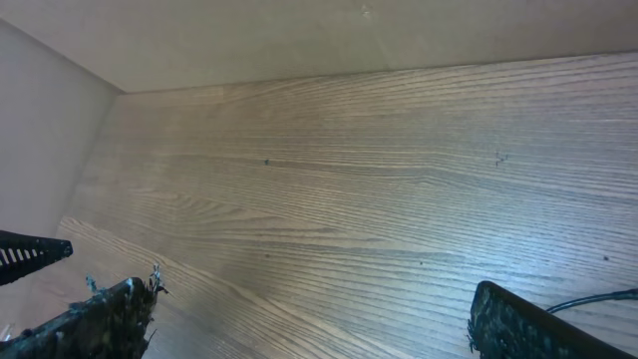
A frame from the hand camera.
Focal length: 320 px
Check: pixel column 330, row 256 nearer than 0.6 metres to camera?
yes

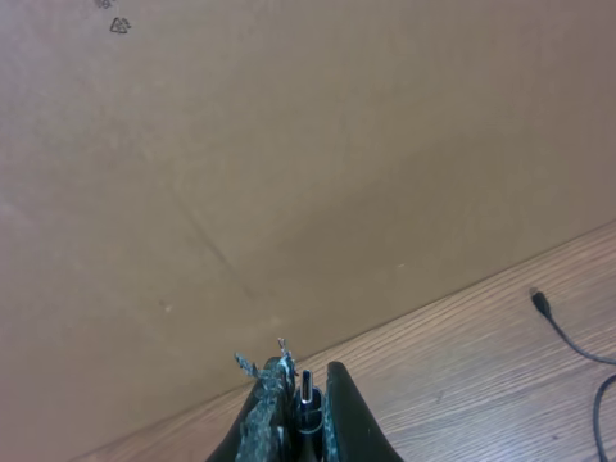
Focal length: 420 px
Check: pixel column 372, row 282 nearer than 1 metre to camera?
yes

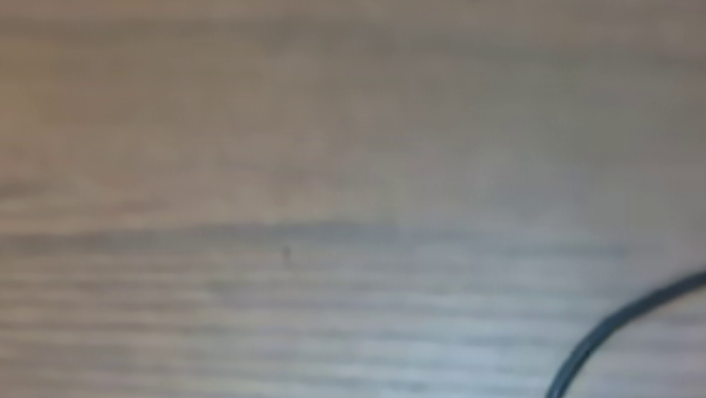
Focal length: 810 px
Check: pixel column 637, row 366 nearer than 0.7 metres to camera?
yes

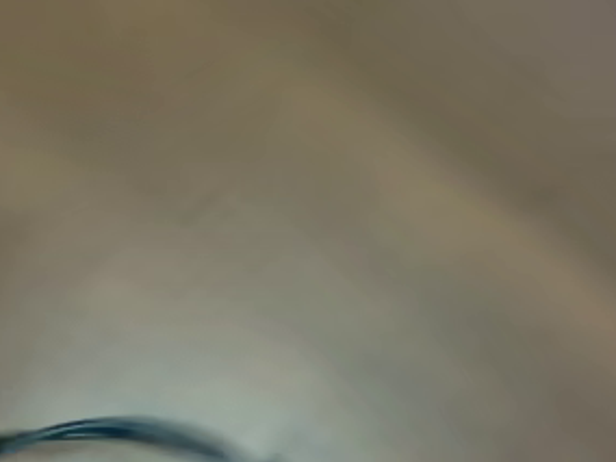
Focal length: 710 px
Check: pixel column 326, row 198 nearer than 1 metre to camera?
yes

